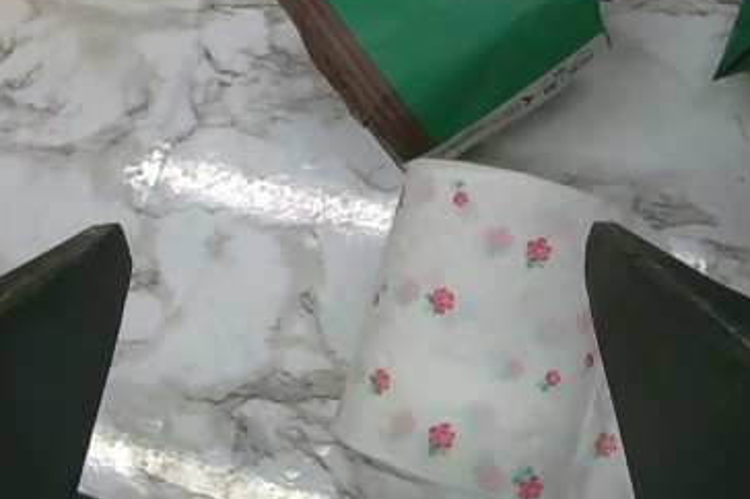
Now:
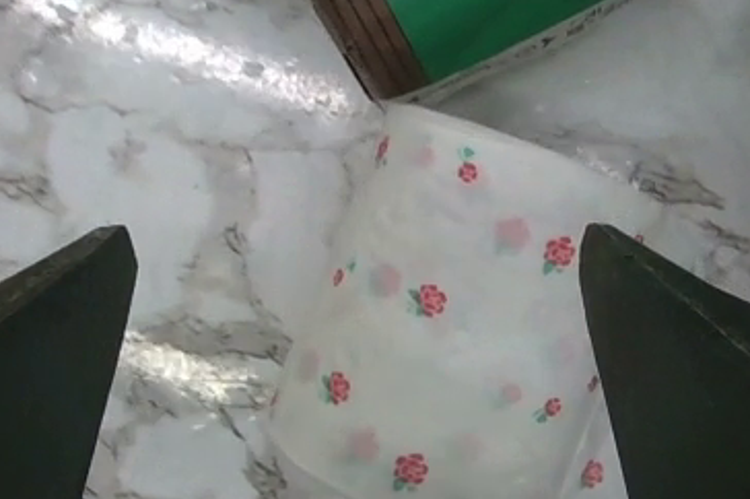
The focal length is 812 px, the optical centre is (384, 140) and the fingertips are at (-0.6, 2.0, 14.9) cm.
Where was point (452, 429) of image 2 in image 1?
[470, 401]
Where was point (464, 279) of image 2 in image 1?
[466, 280]
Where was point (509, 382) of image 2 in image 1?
[512, 359]
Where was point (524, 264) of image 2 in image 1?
[511, 263]
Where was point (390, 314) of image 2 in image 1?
[414, 317]
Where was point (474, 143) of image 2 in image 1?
[464, 176]
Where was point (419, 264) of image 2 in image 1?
[431, 275]
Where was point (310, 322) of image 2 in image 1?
[361, 343]
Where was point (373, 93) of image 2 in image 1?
[397, 160]
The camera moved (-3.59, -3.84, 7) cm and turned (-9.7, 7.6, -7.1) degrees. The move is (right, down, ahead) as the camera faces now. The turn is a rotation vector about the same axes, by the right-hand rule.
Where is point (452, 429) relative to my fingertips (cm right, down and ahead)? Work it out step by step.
Match in image 1: (470, 401)
Lens distortion: small
Without the rotation = (470, 401) rotated by (9.7, -7.6, 7.1) degrees = (338, 257)
Disparity in y = 257 − 429 = -172 px
Pixels from centre = 257 − 140 = 117 px
Depth = (focal length × move down − pixels from centre × move ahead) / disparity = (812 × (-3.84) − 117 × 7) / (-172) = (-3118.08 − 819) / (-172) = -3937.08 / (-172) = 22.9 cm
Right of the camera = (x − centre x) × depth / focal length = (452 − 384) × 22.9 / 812 = 1.9 cm
Down from the camera = (y − centre y) × depth / focal length = (429 − 140) × 22.9 / 812 = 8.2 cm
From the fingertips = (right, down, depth) − fingertips = (1.9, 8.2, 22.9) − (-0.6, 2.0, 14.9) = (2.5, 6.2, 8.0) cm
If I closed now, would that point be between the fingertips? no
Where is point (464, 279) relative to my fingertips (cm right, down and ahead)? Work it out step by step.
Match in image 1: (466, 280)
Lens distortion: small
Without the rotation = (466, 280) rotated by (9.7, -7.6, 7.1) degrees = (348, 143)
Disparity in y = 143 − 279 = -136 px
Pixels from centre = 143 − 140 = 3 px
Depth = (focal length × move down − pixels from centre × move ahead) / disparity = (812 × (-3.84) − 3 × 7) / (-136) = (-3118.08 − 21) / (-136) = -3139.08 / (-136) = 23.1 cm
Right of the camera = (x − centre x) × depth / focal length = (464 − 384) × 23.1 / 812 = 2.3 cm
Down from the camera = (y − centre y) × depth / focal length = (279 − 140) × 23.1 / 812 = 4.0 cm
From the fingertips = (right, down, depth) − fingertips = (2.3, 4.0, 23.1) − (-0.6, 2.0, 14.9) = (2.9, 2.0, 8.2) cm
If I closed now, would that point be between the fingertips? no
